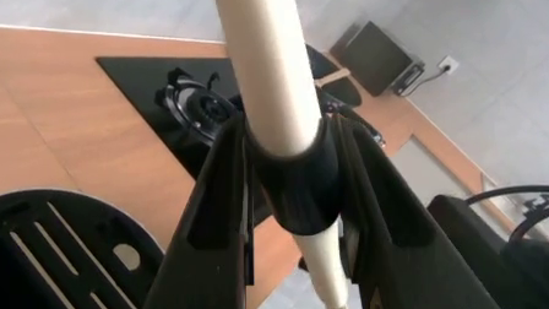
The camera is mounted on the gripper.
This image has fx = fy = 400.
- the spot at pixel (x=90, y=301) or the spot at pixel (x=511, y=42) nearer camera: The spot at pixel (x=90, y=301)
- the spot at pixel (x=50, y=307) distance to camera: 20 cm
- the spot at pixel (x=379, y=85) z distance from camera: 172 cm
